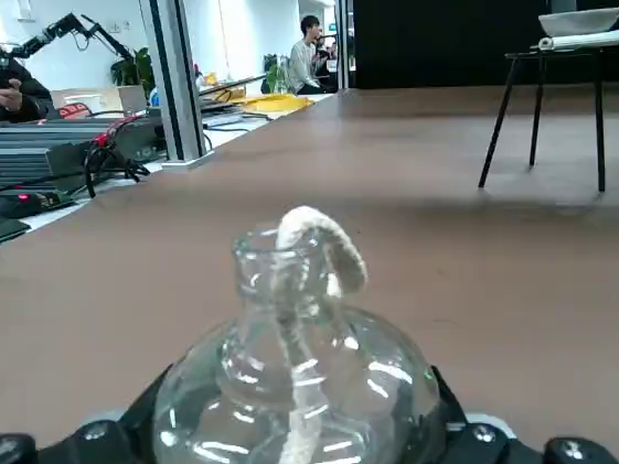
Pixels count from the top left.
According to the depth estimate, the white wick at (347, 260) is 13.3 centimetres from the camera.
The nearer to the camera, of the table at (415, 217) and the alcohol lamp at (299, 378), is the alcohol lamp.
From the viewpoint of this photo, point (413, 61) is 156.0 centimetres away.
